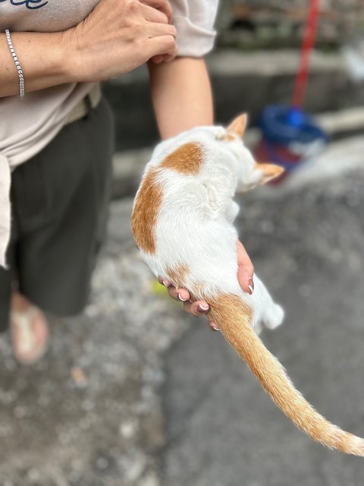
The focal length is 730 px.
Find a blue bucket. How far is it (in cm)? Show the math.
Location: (289, 137)
Edge pixels: (260, 127), (324, 147)
Size in pixels = √((324 − 260)² + (147 − 127)²) = 67 px
True size ≈ 27.0 cm
Depth = focal length × true size ÷ size in pixels = 730 × 27.0 ÷ 67 = 294.2 cm
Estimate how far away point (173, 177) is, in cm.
138.6
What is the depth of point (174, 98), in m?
1.506
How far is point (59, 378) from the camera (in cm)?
221.4
